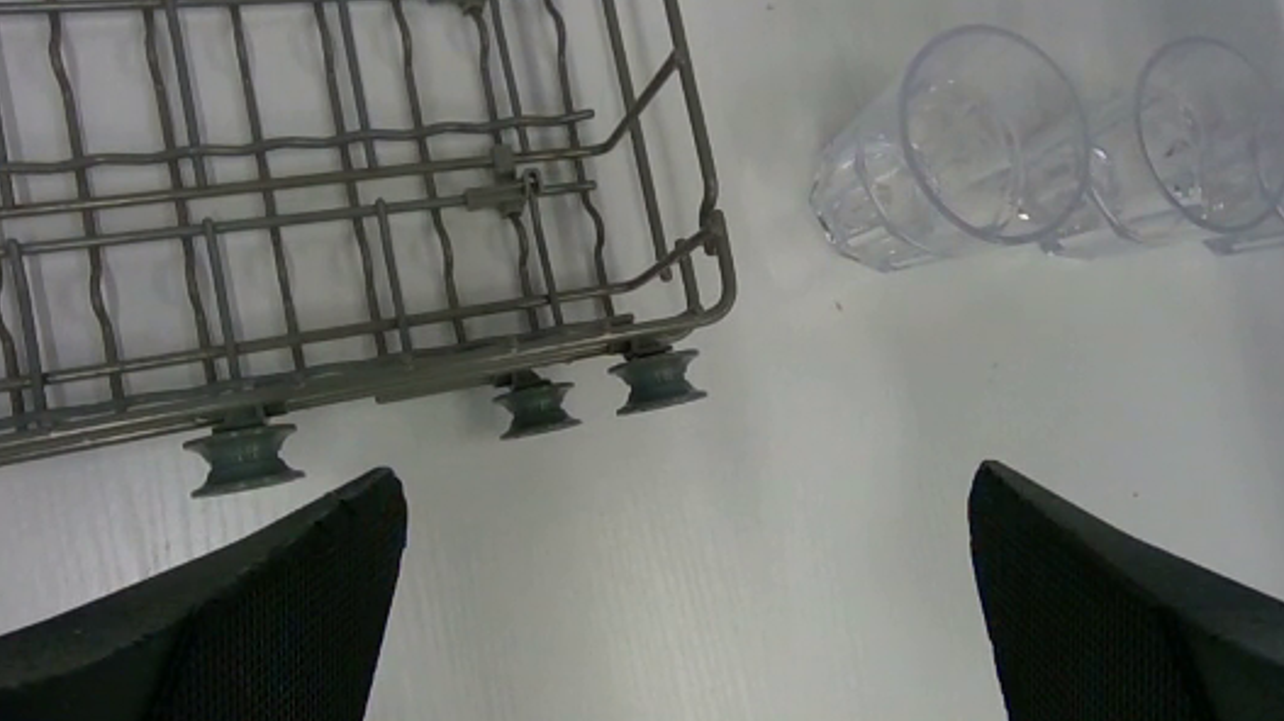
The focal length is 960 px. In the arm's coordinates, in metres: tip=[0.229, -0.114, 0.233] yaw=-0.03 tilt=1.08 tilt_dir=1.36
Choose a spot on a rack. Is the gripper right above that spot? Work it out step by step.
Rack: at (227, 252)
Going straight down, the gripper lands at: (490, 512)
Error right in the image ~ -0.096 m
Error up in the image ~ 0.090 m
Image right, in the arm's axes = (cos(yaw), sin(yaw)) = (cos(-0.03), sin(-0.03)) = (1.000, -0.030)
Image up, in the arm's axes = (-sin(yaw), cos(yaw)) = (0.030, 1.000)
Move = error right * image right + error up * image up = -0.096 * (1.000, -0.030) + 0.090 * (0.030, 1.000) = (-0.093, 0.093) m
Target = tip + move = (0.229, -0.114) + (-0.093, 0.093) = (0.136, -0.021) m
Length of the move = sqrt((-0.093)**2 + 0.093**2) = 0.132 m
Lined up (within 0.02 m)? 0.132 >= 0.02, so no
